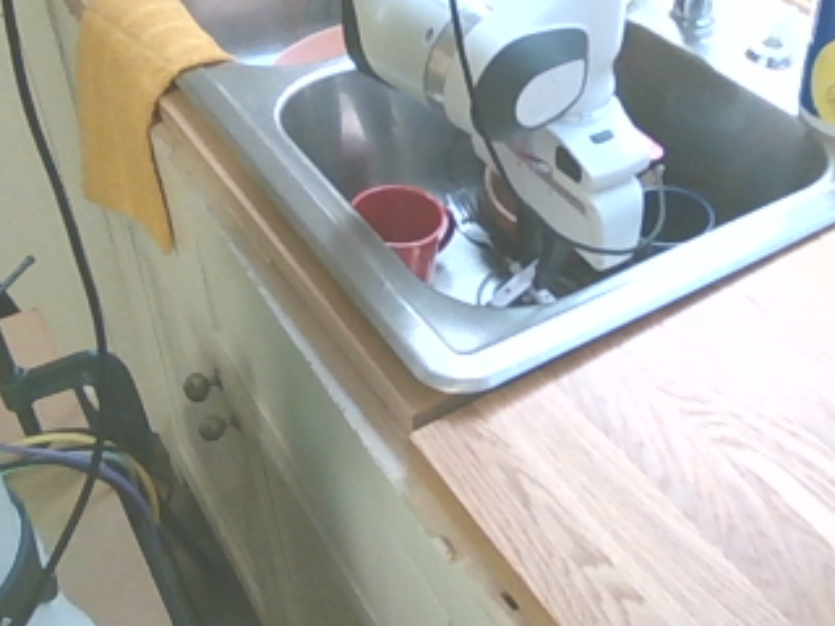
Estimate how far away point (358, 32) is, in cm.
74.9
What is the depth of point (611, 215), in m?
0.799
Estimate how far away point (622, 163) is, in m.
0.789
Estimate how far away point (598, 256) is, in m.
0.821
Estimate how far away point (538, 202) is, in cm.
88.0
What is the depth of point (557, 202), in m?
0.854
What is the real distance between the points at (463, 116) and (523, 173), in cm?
18.7
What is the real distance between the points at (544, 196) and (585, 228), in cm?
5.8
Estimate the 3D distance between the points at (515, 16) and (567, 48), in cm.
4.2
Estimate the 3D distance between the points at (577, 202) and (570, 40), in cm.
16.3
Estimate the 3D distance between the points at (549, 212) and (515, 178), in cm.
5.2
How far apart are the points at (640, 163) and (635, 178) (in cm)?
1.9
